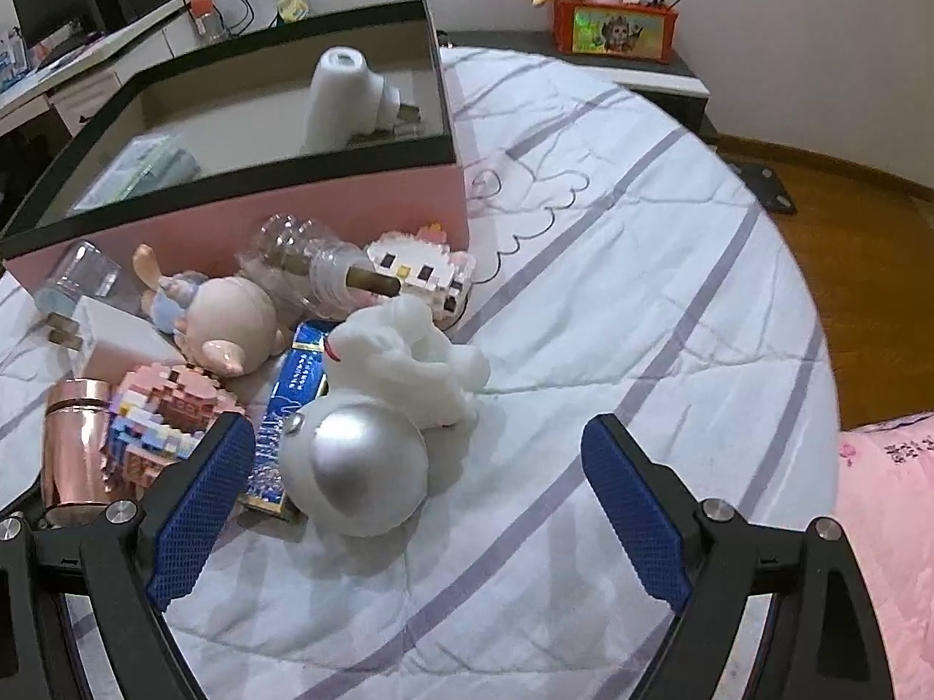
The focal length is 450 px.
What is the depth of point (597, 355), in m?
0.157
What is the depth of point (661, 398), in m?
0.141
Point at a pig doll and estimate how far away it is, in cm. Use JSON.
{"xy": [227, 324], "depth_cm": 15.9}
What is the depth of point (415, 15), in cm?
31.1
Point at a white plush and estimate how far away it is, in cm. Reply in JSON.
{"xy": [410, 360], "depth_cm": 12.2}
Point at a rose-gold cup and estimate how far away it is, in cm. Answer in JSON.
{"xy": [74, 448], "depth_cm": 12.2}
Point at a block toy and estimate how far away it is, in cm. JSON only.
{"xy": [169, 419], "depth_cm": 13.4}
